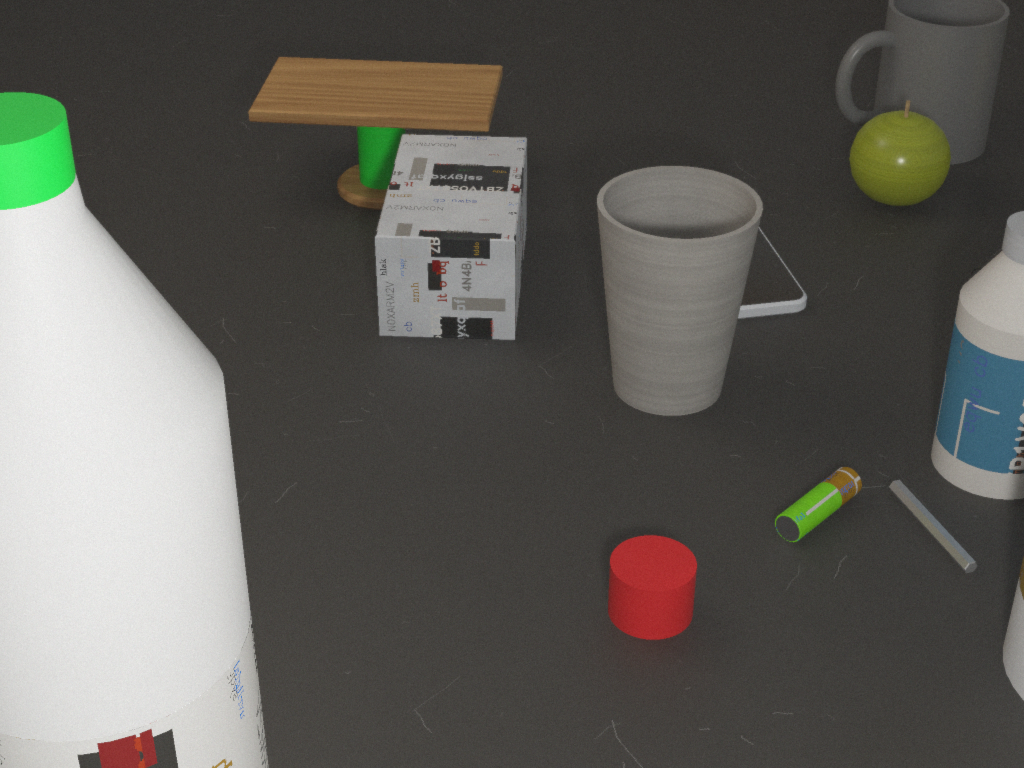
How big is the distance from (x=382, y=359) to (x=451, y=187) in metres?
0.107

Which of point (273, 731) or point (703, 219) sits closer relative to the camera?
point (273, 731)

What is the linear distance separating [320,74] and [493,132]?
144 millimetres

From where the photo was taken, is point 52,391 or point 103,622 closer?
point 52,391

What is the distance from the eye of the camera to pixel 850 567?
721mm

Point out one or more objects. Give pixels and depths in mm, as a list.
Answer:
- box (453, 238): 846 mm

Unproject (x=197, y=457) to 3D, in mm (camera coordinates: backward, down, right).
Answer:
(-404, 18, -78)

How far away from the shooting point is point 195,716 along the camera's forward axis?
0.438 metres

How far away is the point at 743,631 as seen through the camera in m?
0.686

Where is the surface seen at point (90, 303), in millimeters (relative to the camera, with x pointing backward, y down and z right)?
(-383, -19, -100)

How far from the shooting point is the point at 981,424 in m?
0.746

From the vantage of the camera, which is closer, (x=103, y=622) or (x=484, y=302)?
(x=103, y=622)

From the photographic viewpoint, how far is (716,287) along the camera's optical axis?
0.773 m

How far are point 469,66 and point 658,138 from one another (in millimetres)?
151

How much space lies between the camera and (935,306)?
2.986 ft

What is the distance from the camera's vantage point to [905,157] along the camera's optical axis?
0.975 m

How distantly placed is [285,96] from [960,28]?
420 millimetres

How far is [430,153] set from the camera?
3.053 feet
